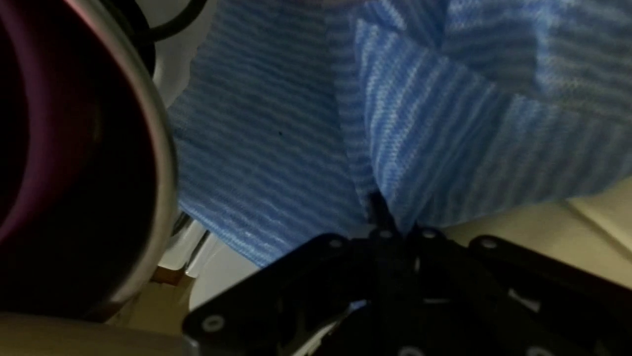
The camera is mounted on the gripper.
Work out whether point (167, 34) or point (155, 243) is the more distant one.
Point (167, 34).
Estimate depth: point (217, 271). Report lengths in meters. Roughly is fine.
0.30 meters.
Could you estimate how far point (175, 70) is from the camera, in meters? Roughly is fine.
0.23 meters.
